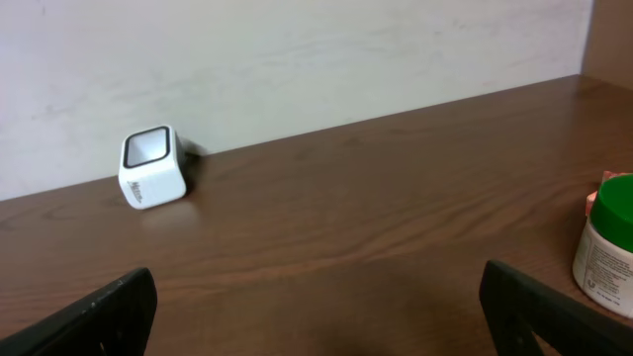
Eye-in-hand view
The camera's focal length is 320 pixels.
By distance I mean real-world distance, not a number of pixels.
Question: how far is it pixel column 465, row 163 to pixel column 416, row 293
Roughly is fine. Say it as you would aloud.
Answer: Twenty-two centimetres

Question: Depth to pixel column 548, row 217, please. Roughly is fine. Say it as you would aloud.
Answer: Thirty-two centimetres

Question: I'm checking: pixel column 601, row 36 further than 100 centimetres from the camera? Write 1 for yes and 0 for no.
Answer: 0

Question: Is pixel column 465, row 163 nearer the camera than pixel column 402, row 222 is? Write 1 for yes and 0 for no.
Answer: 0

Question: What's the straight distance from pixel column 171, row 101 over to pixel column 402, row 222? Roughly is fine. Say it as you would aloud.
Answer: Forty-five centimetres

